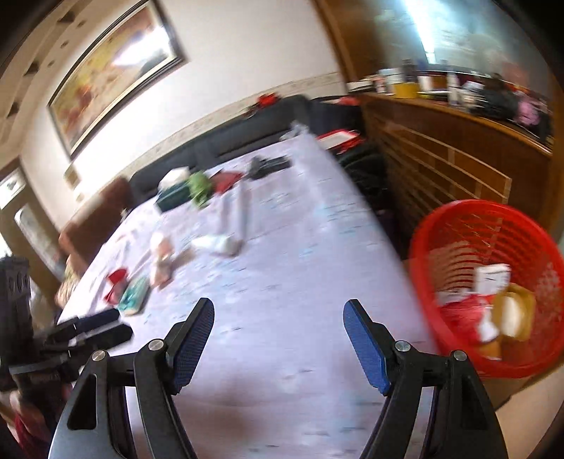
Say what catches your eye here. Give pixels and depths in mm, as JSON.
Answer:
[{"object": "lilac-covered desk", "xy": [282, 282], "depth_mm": 256}]

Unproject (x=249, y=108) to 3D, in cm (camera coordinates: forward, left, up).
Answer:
(145.8, 22.3, 106.1)

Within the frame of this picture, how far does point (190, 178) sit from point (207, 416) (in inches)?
22.56

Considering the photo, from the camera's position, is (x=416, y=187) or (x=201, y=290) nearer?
(x=201, y=290)

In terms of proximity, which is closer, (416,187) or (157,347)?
(157,347)

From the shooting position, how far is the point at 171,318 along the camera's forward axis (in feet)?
0.894

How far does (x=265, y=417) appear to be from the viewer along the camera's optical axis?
0.470ft

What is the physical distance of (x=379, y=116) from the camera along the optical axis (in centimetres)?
78.9

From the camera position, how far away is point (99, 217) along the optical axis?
4.706 feet

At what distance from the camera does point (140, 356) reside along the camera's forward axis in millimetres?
62

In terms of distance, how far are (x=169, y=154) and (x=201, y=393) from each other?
1903mm

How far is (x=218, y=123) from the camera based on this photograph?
62.94 inches

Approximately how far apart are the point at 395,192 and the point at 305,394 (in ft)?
3.326

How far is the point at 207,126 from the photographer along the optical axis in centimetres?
161.0

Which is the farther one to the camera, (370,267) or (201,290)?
(201,290)

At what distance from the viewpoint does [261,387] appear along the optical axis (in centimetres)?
16.7

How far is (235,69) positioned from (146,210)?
1.403 metres

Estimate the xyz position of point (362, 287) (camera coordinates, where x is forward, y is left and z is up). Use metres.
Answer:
(0.209, -0.087, -0.045)
